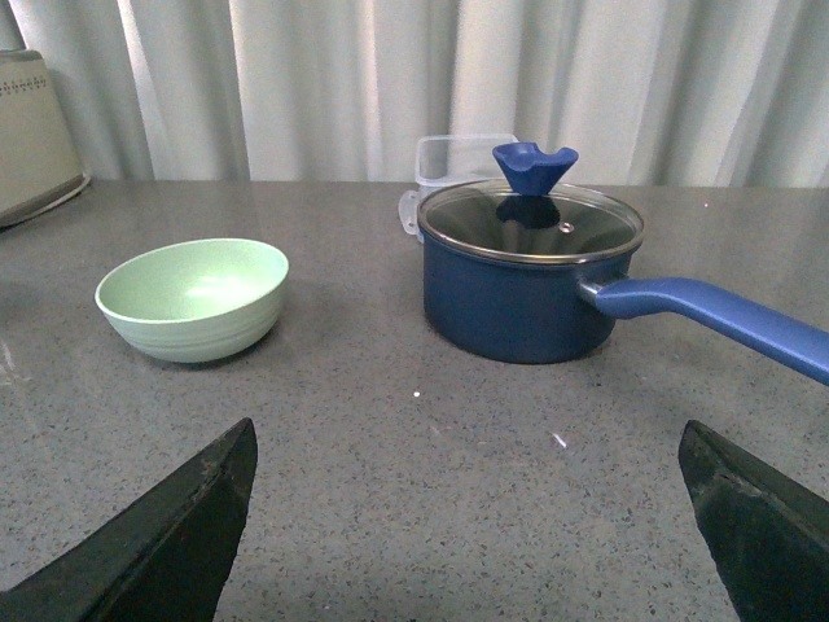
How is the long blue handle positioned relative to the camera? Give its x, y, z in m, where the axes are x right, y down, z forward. (0.155, 0.002, 0.263)
